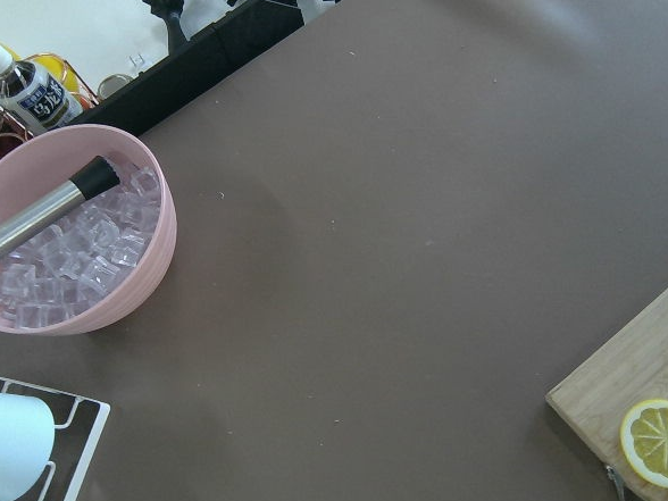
The point at (498, 264) vs the point at (596, 458): is the first one nearer the camera? Yes or no?
No.
Relative to the camera, is the point at (16, 161) farther off than the point at (372, 456)? Yes or no?
Yes.
Distance of the point at (401, 283) from the lens? Reply in plain English.
From the viewpoint of this photo, the point at (401, 283) is 18.6 in away.
Kindly provide the distance between the point at (401, 283) and the point at (417, 308). Reply in plain English.
The point at (417, 308) lies at a distance from the point at (401, 283) of about 1.1 in.
distance the point at (163, 276) and the point at (596, 458)
Reply in plain English.
The point at (163, 276) and the point at (596, 458) are 15.0 in apart.
Check whether the distance from the camera to the point at (417, 308) is below 8 in. Yes or no?
No.
Can you tell how far the point at (163, 276) is from the camera? Reply in plain English.
The point at (163, 276) has a depth from the camera of 18.6 in.
